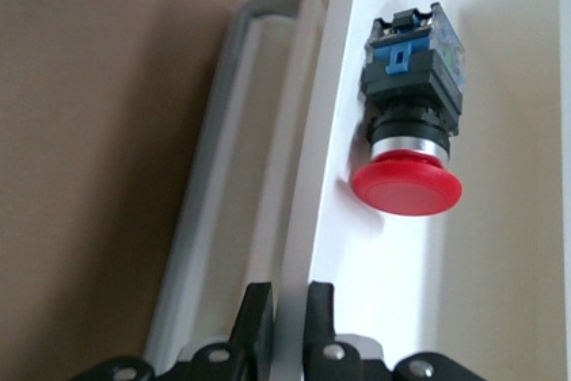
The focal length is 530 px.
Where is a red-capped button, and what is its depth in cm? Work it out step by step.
Position in the image: (404, 183)
Endpoints: (351, 183), (460, 183)
Apparent size = 460 - 351 = 109 px
Physical size ≈ 3.8 cm
Distance = focal length * physical size / apparent size = 530 * 3.8 / 109 = 18.5 cm
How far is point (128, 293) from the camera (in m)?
0.281
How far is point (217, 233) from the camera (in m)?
0.300
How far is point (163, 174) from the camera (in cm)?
30.7
